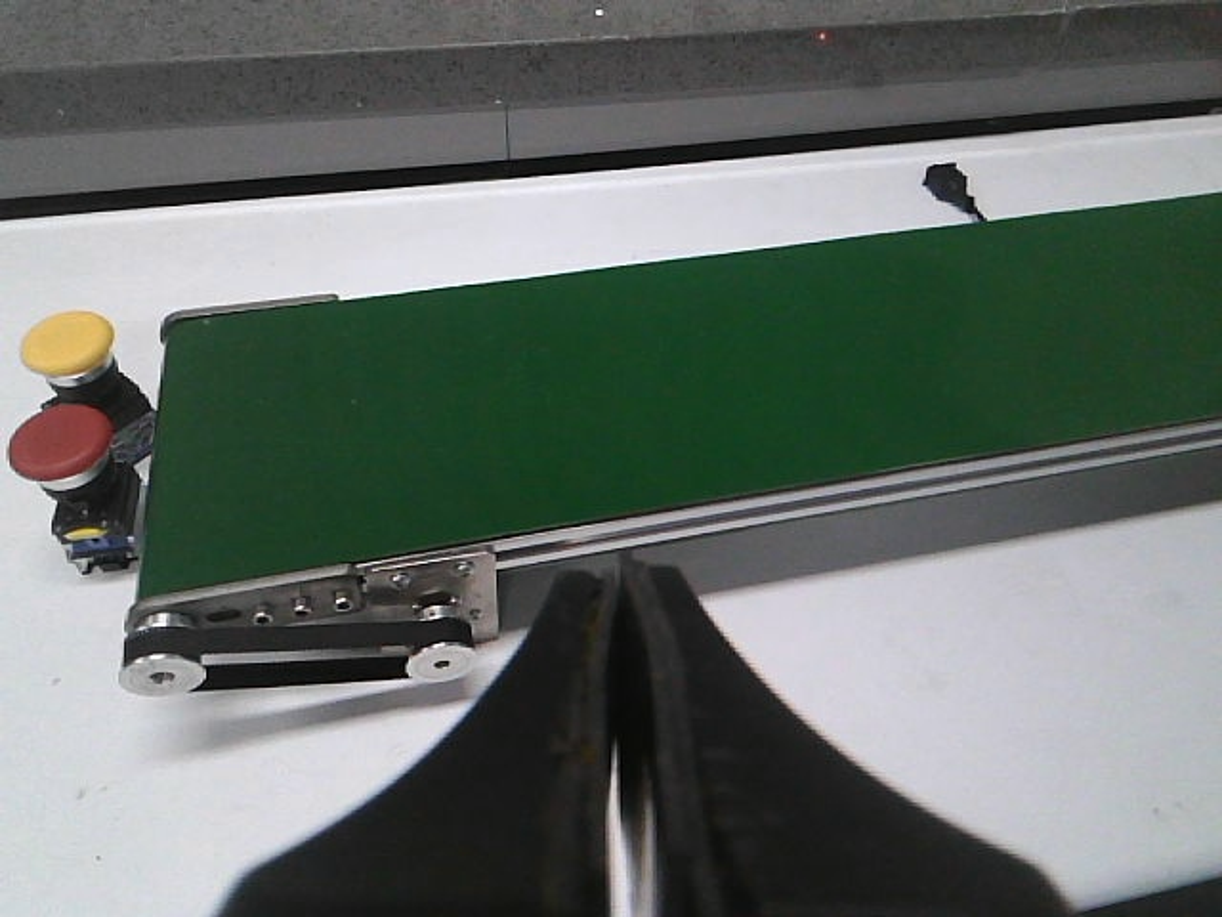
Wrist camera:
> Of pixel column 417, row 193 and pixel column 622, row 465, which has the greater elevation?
pixel column 622, row 465
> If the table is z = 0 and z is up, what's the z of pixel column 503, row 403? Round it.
7 centimeters
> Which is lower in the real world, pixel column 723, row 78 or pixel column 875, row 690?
pixel column 875, row 690
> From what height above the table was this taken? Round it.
37 centimeters
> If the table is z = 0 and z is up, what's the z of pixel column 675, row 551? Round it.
4 centimeters
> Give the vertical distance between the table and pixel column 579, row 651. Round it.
28 centimeters
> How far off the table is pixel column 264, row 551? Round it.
7 centimeters
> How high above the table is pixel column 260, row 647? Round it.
6 centimeters
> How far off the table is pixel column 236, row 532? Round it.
7 centimeters
